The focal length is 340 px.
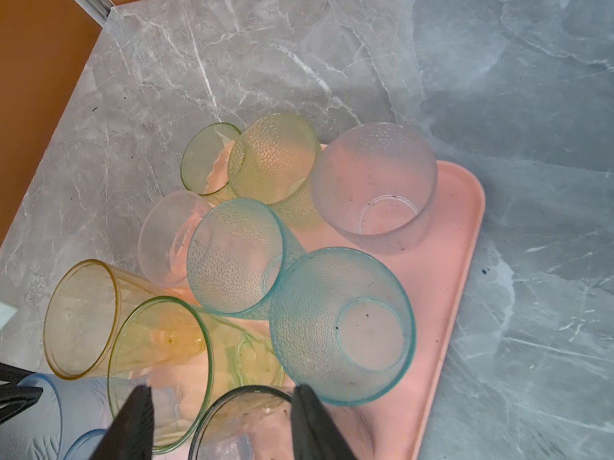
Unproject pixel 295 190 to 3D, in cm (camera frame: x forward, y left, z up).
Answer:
(25.2, 1.1, 2.7)

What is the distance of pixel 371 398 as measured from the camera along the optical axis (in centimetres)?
18.7

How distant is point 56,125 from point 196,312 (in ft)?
2.019

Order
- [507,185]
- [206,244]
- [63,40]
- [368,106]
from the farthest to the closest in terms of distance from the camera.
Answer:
[63,40], [368,106], [507,185], [206,244]

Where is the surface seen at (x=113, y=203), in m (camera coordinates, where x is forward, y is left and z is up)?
(0.458, 0.288, 0.036)

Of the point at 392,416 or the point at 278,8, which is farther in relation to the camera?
the point at 278,8

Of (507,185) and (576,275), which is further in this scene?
(507,185)

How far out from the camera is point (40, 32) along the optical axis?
55.7cm

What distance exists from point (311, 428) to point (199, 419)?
12.7cm

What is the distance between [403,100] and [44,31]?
2.264 ft

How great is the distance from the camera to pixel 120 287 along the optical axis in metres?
0.228

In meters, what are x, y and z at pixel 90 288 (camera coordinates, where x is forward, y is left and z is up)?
(0.245, 0.174, -0.045)

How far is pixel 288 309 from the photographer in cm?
21.2

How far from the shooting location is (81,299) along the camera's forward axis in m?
0.248

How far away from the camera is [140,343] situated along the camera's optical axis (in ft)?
0.723

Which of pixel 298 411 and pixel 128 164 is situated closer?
pixel 298 411

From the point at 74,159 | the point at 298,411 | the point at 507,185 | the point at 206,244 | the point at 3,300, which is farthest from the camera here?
the point at 74,159

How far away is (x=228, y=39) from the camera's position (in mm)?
474

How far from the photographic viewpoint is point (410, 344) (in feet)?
0.618

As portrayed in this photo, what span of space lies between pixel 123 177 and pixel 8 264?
0.944 ft

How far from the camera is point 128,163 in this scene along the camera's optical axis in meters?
0.472

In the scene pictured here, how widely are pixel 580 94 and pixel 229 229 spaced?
290mm

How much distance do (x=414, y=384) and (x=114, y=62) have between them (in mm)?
651
